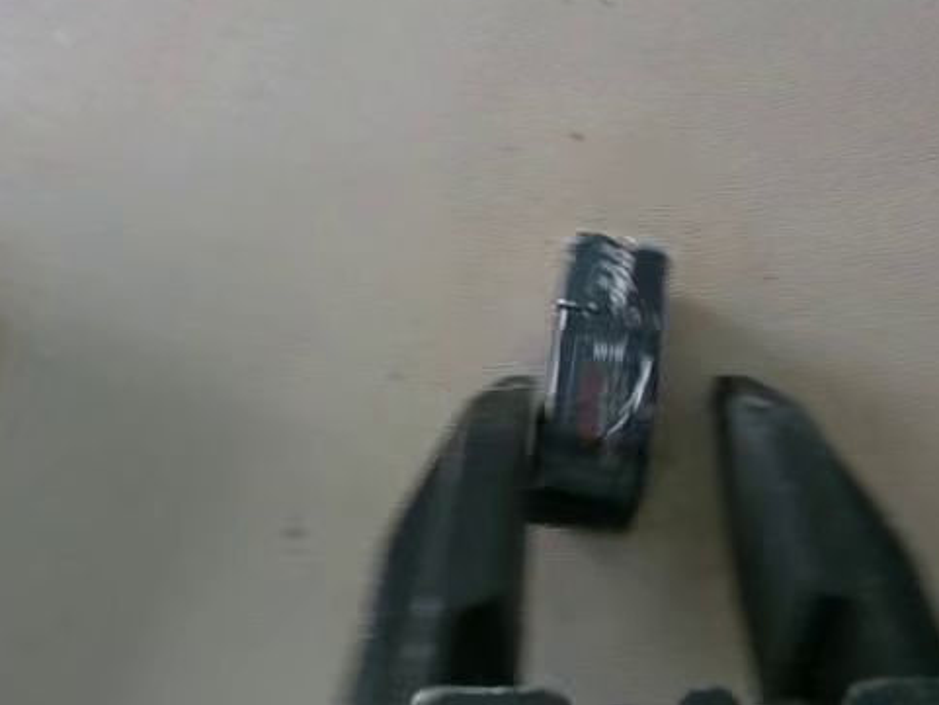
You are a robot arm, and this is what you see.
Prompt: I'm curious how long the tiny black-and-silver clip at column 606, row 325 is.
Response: Taking its longest dimension, the tiny black-and-silver clip at column 606, row 325 measures about 4.1 cm.

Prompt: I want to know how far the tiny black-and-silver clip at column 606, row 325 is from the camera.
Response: The distance from the camera to the tiny black-and-silver clip at column 606, row 325 is 10.6 cm.

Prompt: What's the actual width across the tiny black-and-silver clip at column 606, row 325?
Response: A gripper closing on the tiny black-and-silver clip at column 606, row 325 needs an opening of about 1.5 cm.

